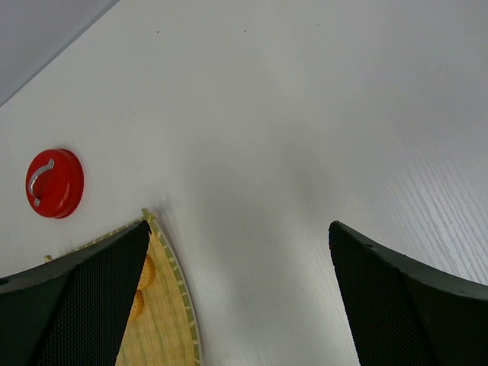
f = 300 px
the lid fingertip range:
404 mm
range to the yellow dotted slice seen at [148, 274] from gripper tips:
268 mm
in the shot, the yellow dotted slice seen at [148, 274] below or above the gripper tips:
below
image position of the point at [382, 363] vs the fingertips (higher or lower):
lower
